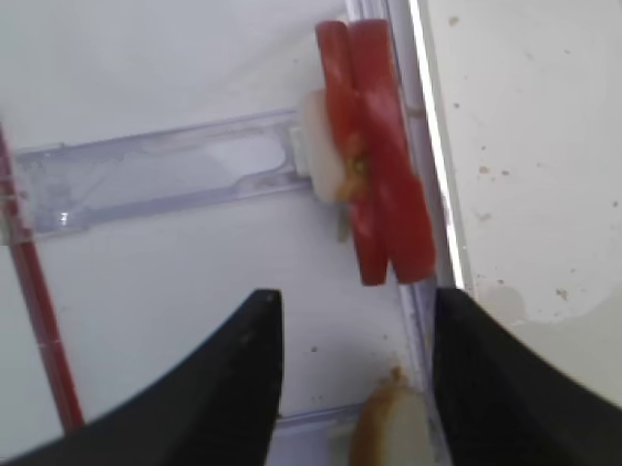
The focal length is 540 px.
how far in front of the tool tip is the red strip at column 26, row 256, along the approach About 0.114 m.
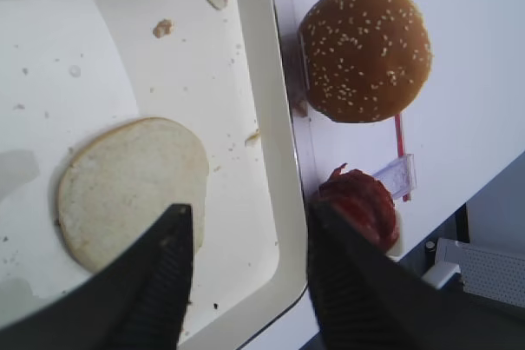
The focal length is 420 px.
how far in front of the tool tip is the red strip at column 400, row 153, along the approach About 0.295 m.
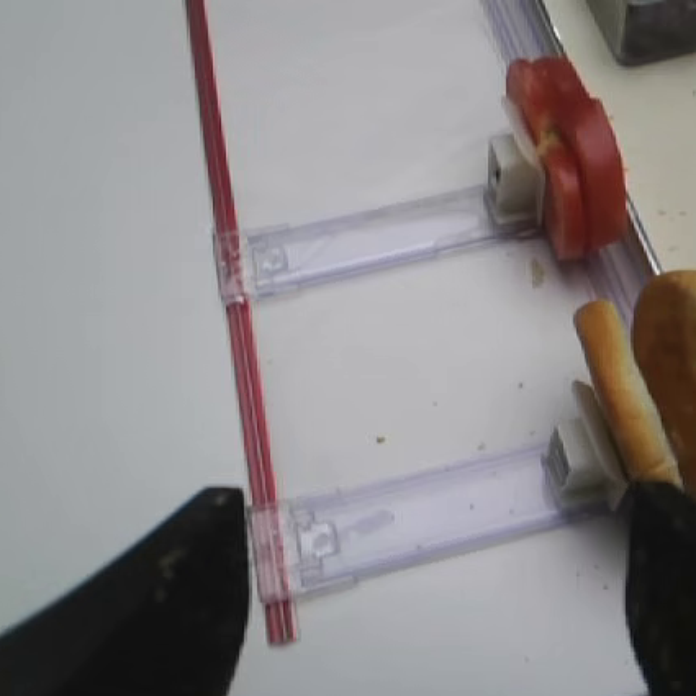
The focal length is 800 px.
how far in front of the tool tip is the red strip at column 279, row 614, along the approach About 0.150 m.
